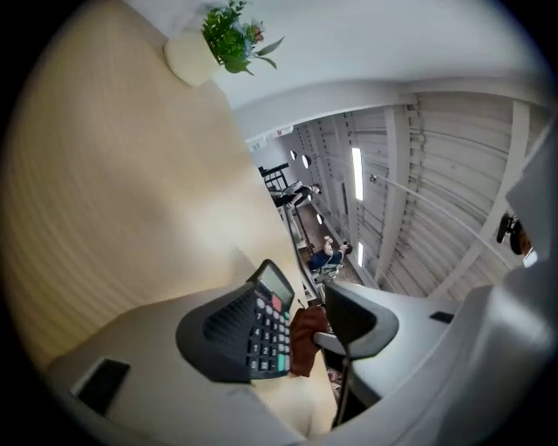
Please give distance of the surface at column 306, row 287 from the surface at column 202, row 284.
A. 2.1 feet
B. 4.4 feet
B.
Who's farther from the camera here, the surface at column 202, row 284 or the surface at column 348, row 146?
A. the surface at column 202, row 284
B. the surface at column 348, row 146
B.
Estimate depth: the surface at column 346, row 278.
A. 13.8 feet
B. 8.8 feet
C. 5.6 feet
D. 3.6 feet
A.
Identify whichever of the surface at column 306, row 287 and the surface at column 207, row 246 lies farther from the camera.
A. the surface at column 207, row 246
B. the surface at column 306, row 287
B.
